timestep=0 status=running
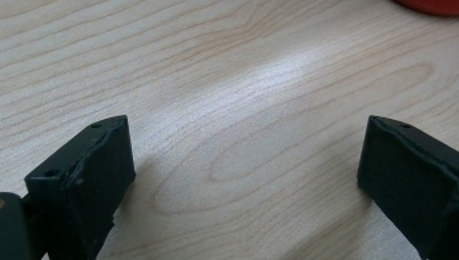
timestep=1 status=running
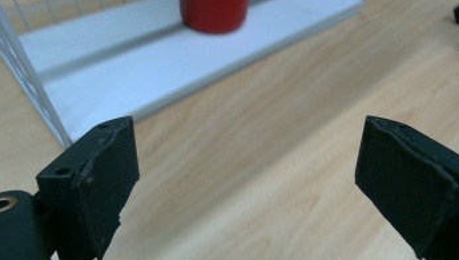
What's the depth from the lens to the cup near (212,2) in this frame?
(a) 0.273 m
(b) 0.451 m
(a)
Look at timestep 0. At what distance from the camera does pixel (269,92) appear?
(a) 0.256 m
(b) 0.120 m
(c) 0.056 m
(b)
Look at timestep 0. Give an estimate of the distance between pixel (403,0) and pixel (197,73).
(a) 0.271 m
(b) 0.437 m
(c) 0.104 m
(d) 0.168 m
(c)
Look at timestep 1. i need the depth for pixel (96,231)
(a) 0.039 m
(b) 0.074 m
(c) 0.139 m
(b)
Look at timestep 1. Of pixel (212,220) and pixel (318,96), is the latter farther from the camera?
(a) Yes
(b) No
(a)
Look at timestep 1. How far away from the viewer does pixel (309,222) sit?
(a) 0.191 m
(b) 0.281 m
(a)
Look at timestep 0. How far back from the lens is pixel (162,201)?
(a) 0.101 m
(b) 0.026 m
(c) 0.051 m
(a)
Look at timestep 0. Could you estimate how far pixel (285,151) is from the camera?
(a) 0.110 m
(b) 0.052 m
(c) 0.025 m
(a)
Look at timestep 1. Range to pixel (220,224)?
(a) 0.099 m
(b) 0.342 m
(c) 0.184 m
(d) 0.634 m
(c)
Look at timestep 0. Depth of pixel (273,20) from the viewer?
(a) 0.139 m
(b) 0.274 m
(a)
